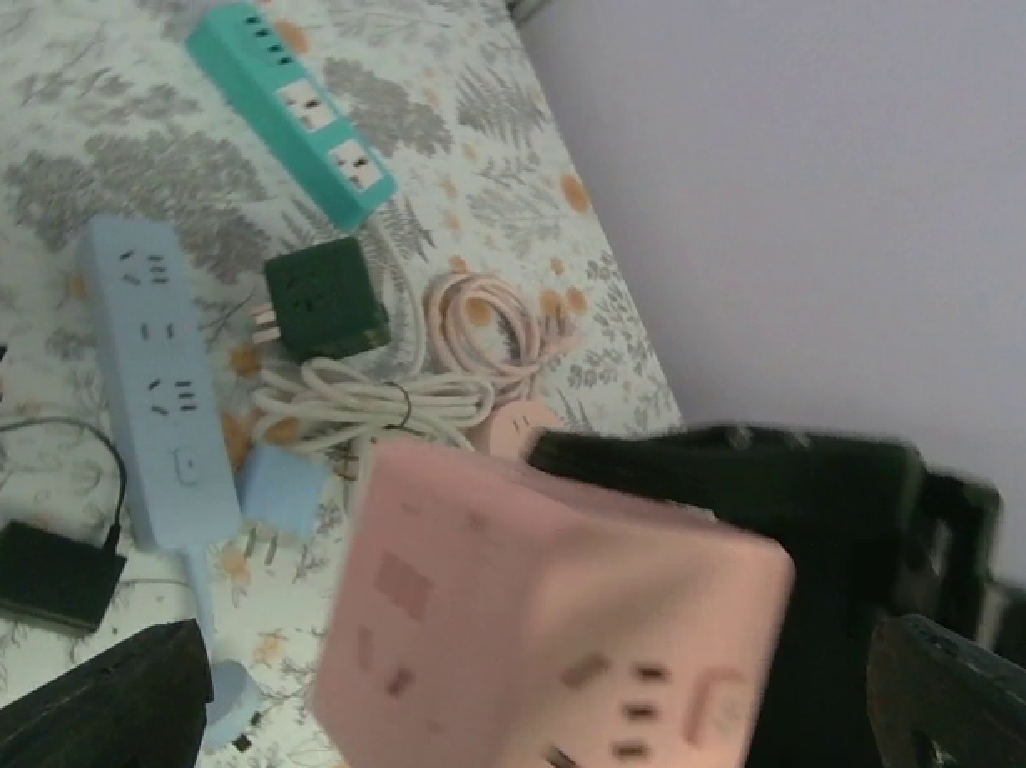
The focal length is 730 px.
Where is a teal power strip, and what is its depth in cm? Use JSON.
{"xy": [239, 50], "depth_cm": 46.4}
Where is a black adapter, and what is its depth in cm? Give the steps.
Position in the image: (47, 576)
Opposite edges: (31, 622), (58, 534)
Apparent size = sqrt((58 - 31)^2 + (622 - 534)^2) = 92 px
True size ≈ 3.6 cm
Distance = focal length * true size / apparent size = 730 * 3.6 / 92 = 28.6 cm
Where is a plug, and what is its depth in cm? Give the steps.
Position in the image: (328, 321)
Opposite edges: (298, 252), (329, 356)
Apparent size = sqrt((329 - 298)^2 + (356 - 252)^2) = 109 px
True size ≈ 6.1 cm
Distance = focal length * true size / apparent size = 730 * 6.1 / 109 = 40.9 cm
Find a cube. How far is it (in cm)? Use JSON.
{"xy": [560, 613], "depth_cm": 10.3}
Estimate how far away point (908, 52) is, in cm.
63.9
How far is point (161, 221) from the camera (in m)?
0.385
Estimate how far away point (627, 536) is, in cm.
10.9
